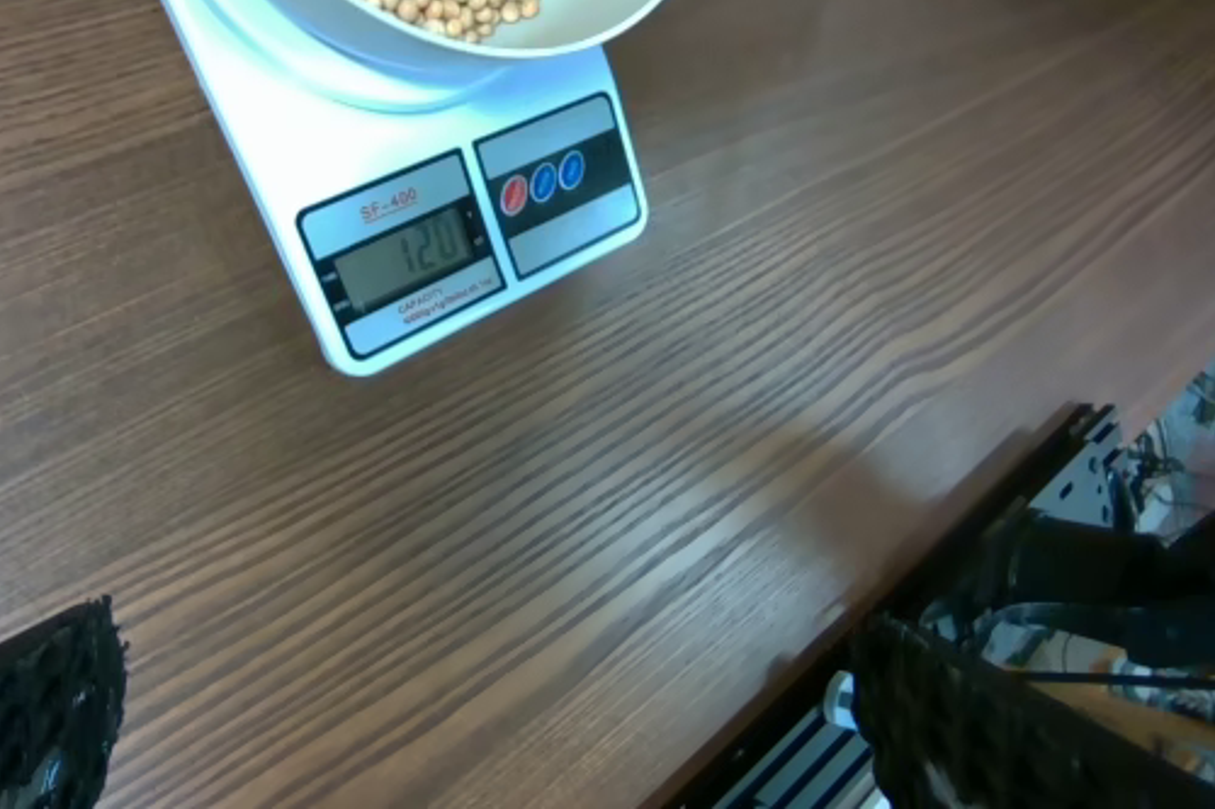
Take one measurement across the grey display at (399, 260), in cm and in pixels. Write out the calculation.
Physical size ≈ 5.0 cm
Endpoints: (346, 287), (466, 228)
Size in pixels = √((466 − 346)² + (287 − 228)²) = 134 px
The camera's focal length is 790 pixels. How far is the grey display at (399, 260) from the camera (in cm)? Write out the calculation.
Distance from the camera = focal length × physical size ÷ size in pixels = 790 × 5.0 ÷ 134 = 29.5 cm
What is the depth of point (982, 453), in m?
0.484
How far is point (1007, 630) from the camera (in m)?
0.446
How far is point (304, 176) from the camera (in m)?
0.257
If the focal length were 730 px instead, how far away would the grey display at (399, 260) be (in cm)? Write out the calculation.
Distance from the camera = focal length × physical size ÷ size in pixels = 730 × 5.0 ÷ 134 = 27.2 cm
